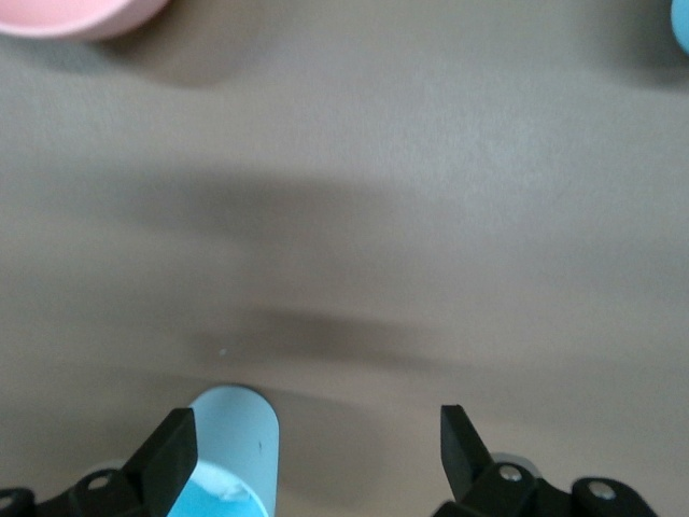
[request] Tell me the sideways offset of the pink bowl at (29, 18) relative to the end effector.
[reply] 0.14 meters left
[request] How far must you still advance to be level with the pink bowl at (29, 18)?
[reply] 0.05 meters
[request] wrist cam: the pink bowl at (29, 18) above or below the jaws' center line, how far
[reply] 0.17 meters up
